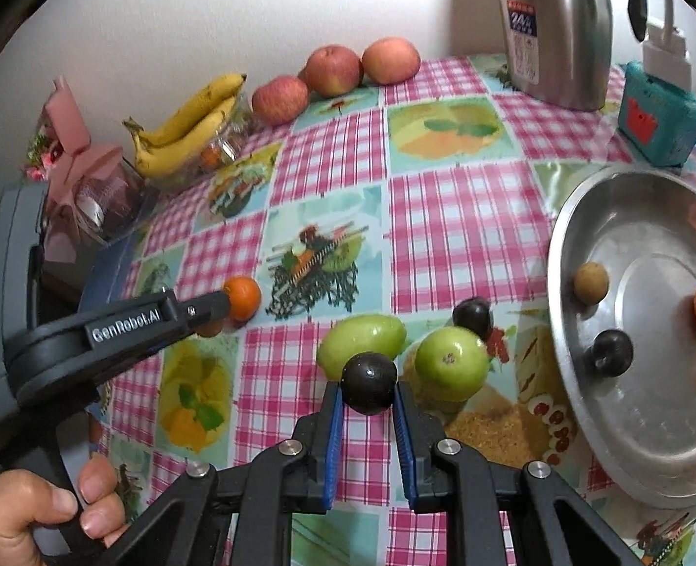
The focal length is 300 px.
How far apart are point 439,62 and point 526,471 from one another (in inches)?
17.57

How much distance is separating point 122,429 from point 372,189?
0.388 meters

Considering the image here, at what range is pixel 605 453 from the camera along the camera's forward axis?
84mm

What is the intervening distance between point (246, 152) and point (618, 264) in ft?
1.414

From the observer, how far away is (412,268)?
20.2 cm

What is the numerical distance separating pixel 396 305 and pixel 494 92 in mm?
272

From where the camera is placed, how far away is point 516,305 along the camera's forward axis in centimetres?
16.4

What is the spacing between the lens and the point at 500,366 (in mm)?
153

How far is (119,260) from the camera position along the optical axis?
0.424m

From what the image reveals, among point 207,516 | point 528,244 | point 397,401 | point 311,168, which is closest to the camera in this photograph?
point 207,516

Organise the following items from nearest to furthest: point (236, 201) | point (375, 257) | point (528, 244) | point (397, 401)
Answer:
point (397, 401)
point (528, 244)
point (375, 257)
point (236, 201)

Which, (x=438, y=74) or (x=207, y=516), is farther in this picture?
(x=438, y=74)

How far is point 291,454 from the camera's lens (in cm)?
7.1

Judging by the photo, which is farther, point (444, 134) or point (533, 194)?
point (444, 134)

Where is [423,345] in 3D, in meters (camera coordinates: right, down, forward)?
(0.035, 0.029, 0.136)

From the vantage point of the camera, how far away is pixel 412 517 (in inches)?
5.18

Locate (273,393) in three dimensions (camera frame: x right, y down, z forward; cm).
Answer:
(-5.5, 7.8, 20.1)

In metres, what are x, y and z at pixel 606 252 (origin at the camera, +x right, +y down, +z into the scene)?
(0.175, -0.027, 0.149)

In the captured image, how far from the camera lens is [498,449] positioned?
133 millimetres

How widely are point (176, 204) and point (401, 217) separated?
34.5cm

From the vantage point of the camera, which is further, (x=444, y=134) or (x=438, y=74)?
(x=438, y=74)

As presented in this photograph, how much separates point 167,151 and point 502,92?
1.458 feet

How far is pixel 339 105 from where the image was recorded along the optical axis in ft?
1.116
